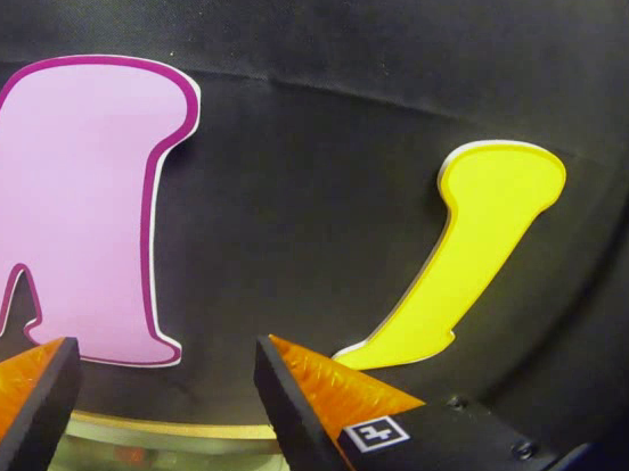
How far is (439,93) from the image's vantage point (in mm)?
217

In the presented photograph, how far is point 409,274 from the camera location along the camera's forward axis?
0.988 feet

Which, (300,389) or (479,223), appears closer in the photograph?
(300,389)

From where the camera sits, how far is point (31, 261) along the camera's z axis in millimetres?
207

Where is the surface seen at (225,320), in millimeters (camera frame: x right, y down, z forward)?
(-67, 78, 285)

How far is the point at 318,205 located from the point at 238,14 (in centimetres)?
13.9

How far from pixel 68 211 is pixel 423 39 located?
0.259 meters

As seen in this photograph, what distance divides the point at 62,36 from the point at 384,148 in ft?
0.677

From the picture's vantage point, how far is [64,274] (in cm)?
22.1

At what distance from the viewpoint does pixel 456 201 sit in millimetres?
263

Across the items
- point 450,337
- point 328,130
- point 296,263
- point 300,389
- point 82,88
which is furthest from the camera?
point 450,337

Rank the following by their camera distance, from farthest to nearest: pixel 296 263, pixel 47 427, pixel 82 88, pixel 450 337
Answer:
1. pixel 450 337
2. pixel 296 263
3. pixel 82 88
4. pixel 47 427

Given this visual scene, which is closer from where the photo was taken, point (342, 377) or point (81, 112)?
point (342, 377)

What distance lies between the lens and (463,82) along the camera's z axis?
21.7cm

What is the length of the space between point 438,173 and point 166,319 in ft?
0.780

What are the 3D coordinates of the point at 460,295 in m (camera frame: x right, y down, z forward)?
(0.149, 0.067, 0.339)

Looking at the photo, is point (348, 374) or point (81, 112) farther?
point (81, 112)

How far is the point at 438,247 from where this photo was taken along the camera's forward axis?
28.7 cm

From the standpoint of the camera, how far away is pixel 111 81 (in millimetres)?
157

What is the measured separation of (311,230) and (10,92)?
0.216m

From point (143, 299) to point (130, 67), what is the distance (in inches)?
7.39

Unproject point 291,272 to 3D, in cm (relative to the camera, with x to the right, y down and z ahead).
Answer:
(-1.6, 3.0, 26.8)

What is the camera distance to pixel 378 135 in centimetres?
22.1
